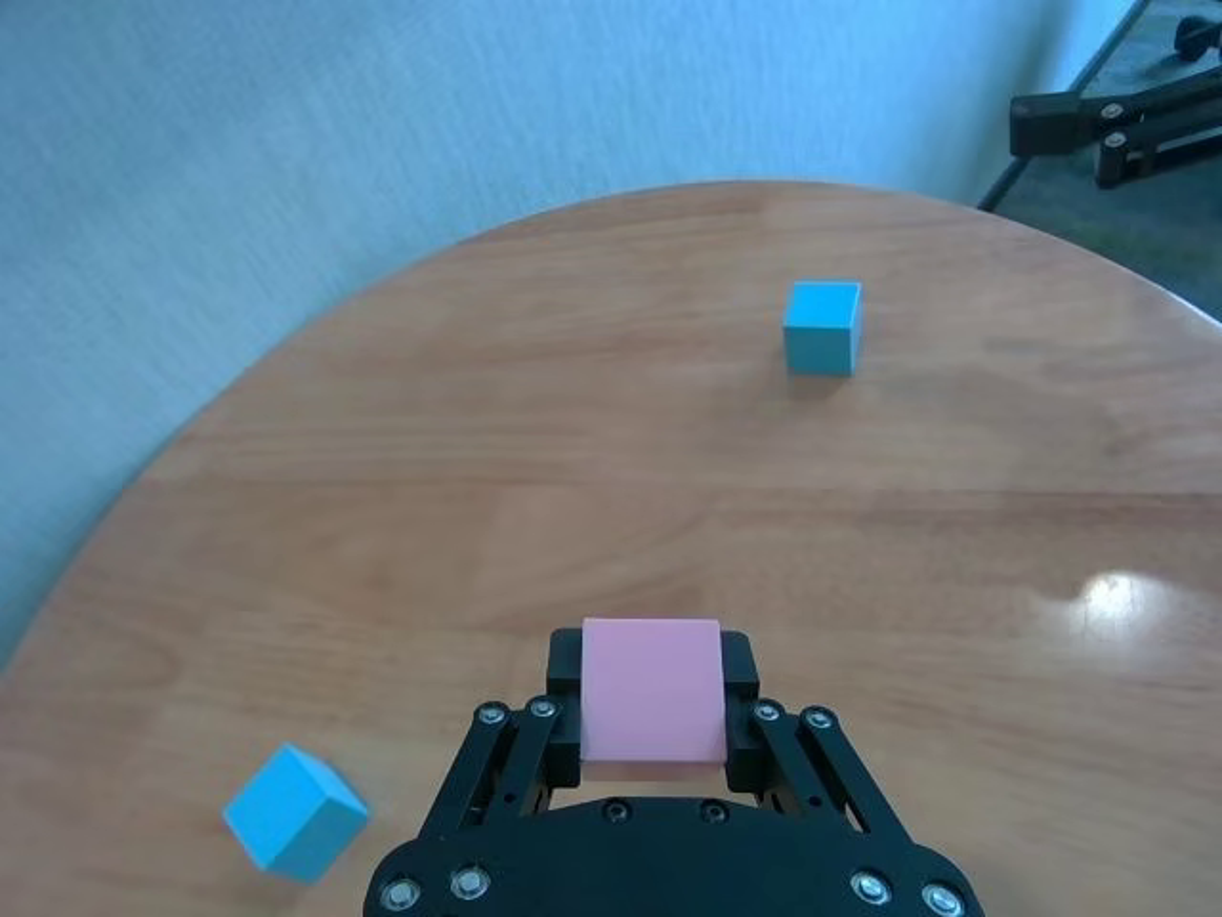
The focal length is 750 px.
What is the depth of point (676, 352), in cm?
38.4
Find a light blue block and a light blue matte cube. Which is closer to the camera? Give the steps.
Light blue block: pixel (825, 306), depth ≈ 33.4 cm
Light blue matte cube: pixel (294, 816), depth ≈ 25.4 cm
Depths: 25.4 < 33.4
Closer: light blue matte cube
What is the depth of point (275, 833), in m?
0.25
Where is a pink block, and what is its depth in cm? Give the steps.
Pixel: (652, 673)
Endpoints: (653, 619), (653, 761)
Span in pixels = 761 - 619 = 142 px
Actual span ≈ 2.9 cm
Depth = focal length * actual span / span in pixels = 750 * 2.9 / 142 = 15.3 cm
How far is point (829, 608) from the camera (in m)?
0.28
